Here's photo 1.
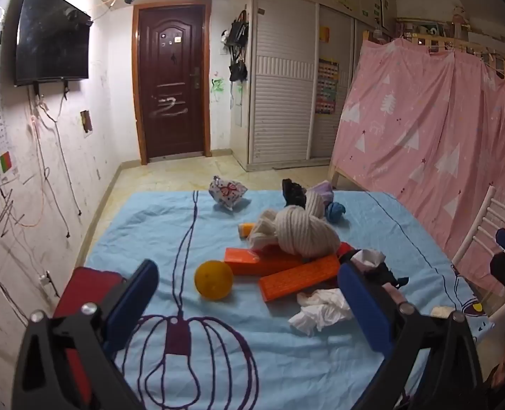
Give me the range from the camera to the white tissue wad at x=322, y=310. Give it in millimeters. 182 mm
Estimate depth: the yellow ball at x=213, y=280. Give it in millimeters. 203 mm
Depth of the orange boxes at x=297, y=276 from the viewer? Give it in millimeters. 215 mm
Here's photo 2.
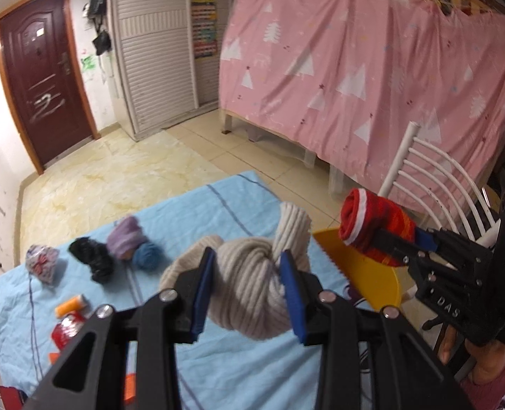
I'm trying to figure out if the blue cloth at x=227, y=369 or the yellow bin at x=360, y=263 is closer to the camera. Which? The blue cloth
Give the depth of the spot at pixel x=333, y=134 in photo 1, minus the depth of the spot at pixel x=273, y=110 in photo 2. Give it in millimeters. 1069 mm
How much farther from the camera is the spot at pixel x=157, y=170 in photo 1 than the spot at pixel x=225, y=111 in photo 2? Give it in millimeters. 531 mm
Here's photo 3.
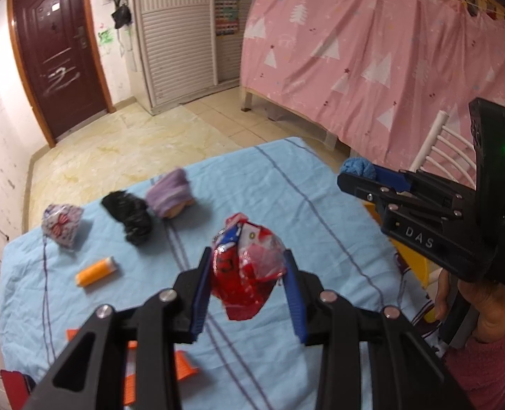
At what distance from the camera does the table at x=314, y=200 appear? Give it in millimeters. 275 mm
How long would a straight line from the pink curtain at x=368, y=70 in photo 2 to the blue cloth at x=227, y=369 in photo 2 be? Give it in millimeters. 1362 mm
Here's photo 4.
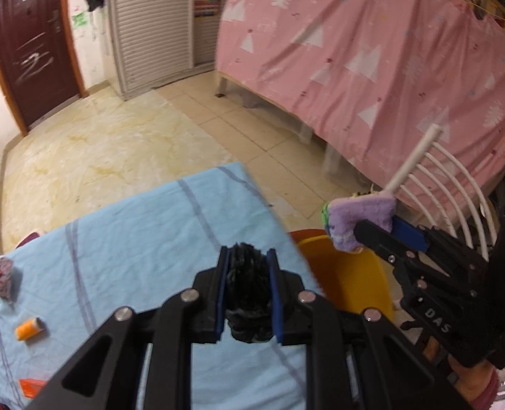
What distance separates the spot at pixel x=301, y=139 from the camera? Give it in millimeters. 1332 mm
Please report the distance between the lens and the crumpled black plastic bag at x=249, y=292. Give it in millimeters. 96 mm
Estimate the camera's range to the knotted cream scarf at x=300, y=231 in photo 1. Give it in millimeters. 223 mm
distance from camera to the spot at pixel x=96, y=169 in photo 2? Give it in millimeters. 1590 mm
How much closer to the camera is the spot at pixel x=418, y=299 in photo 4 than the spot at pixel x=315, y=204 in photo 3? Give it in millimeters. 187 mm
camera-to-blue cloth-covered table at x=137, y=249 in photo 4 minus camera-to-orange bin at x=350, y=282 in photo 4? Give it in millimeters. -228 mm
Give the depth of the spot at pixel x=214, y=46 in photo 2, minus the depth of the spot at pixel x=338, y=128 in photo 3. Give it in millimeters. 631 mm
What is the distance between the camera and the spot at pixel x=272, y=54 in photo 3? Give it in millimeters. 1313 mm
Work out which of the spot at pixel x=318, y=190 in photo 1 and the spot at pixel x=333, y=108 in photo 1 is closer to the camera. The spot at pixel x=318, y=190 in photo 1
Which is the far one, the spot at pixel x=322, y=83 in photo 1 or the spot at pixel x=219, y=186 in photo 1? The spot at pixel x=322, y=83 in photo 1
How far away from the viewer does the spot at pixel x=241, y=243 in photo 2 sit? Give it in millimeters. 121 mm
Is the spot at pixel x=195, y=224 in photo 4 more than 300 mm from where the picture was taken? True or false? False
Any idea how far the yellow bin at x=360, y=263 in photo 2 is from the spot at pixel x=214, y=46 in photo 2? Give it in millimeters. 2434 mm
